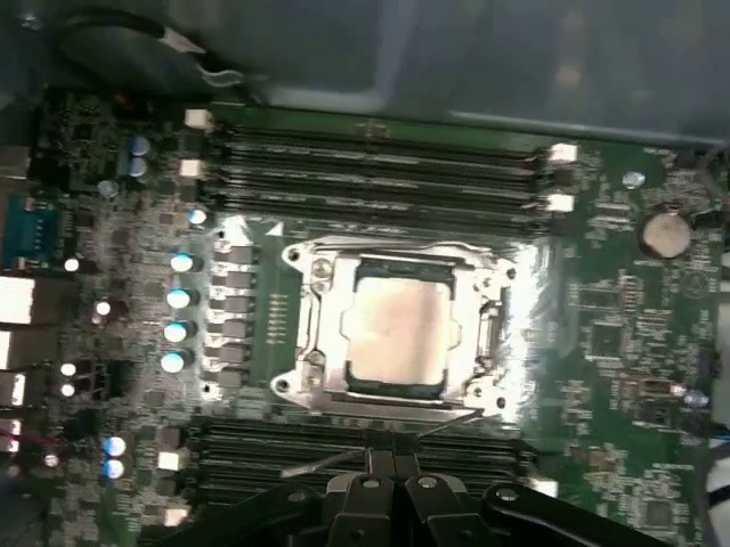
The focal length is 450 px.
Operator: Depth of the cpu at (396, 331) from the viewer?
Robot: About 18.9 centimetres.
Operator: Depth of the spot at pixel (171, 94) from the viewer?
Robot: About 19.5 centimetres.
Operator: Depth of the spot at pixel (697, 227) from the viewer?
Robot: About 20.2 centimetres.
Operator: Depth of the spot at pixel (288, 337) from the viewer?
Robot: About 19.5 centimetres.
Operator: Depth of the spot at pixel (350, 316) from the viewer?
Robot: About 19.0 centimetres.
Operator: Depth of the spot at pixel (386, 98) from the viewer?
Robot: About 18.8 centimetres.
